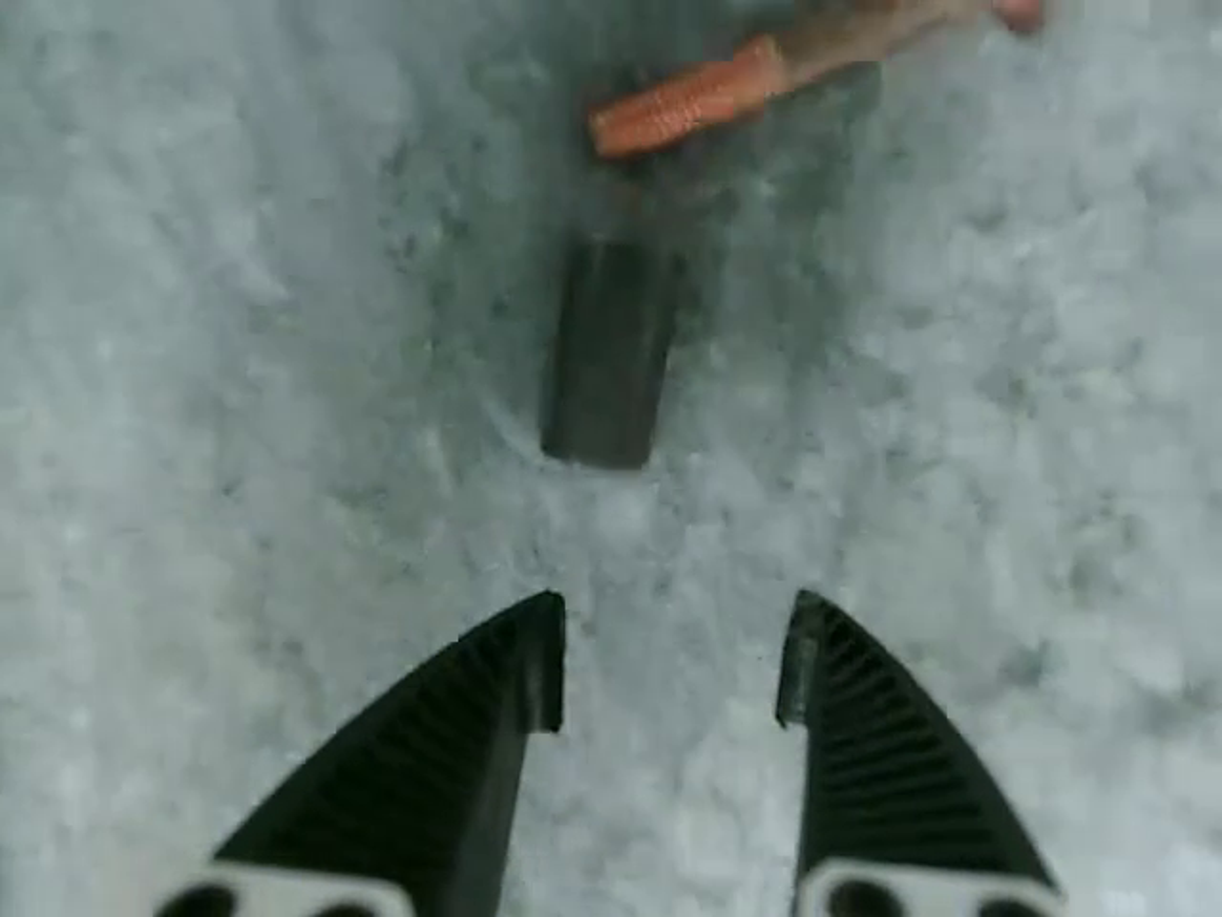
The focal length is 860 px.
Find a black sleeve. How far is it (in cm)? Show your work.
Pixel: (611, 350)
Edge pixels: (591, 464), (629, 238)
Apparent size = sqrt((629 - 591)^2 + (464 - 238)^2) = 229 px
True size ≈ 3.5 cm
Depth = focal length * true size / apparent size = 860 * 3.5 / 229 = 13.1 cm
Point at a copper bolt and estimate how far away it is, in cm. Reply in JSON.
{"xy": [747, 79], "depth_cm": 12.8}
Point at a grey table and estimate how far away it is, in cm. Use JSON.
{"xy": [230, 381], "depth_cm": 14.1}
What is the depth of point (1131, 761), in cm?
15.9
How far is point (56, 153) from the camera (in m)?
0.133
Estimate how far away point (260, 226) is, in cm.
13.6
